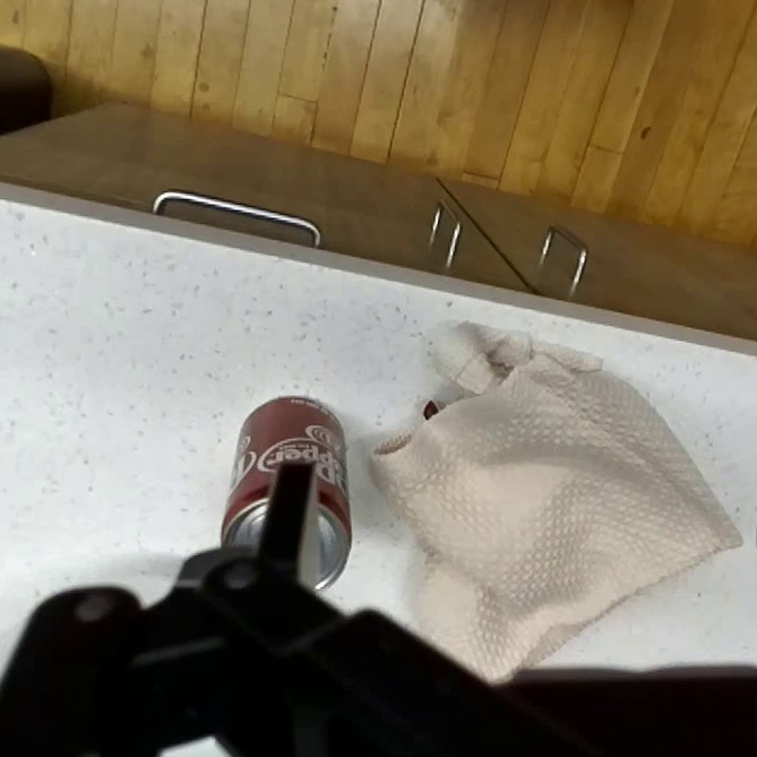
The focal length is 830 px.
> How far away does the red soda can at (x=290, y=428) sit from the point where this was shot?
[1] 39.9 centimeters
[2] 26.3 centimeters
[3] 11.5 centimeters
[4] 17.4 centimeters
[1]
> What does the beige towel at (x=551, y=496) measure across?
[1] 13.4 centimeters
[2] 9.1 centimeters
[1]
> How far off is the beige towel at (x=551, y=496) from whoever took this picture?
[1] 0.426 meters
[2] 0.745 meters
[1]
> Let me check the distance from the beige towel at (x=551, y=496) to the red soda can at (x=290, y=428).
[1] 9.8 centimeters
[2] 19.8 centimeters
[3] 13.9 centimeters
[3]
